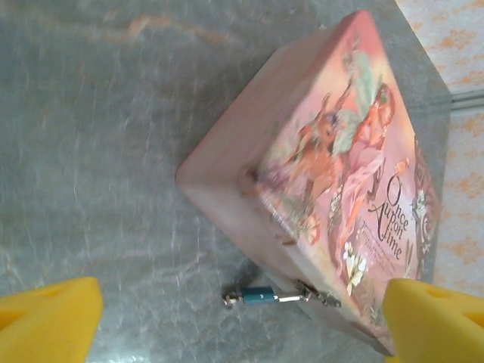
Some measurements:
For alignment with the tiny teal padlock near (259,296), would you move the gripper left or right?
right
Camera frame question: should the TCP go up or down to point at the tiny teal padlock near (259,296)?
down
What is the depth gap between the gripper fingertips and the tiny teal padlock near (259,296), along the approach direction only? Report lengths in centimeters. Just the number.
11.1
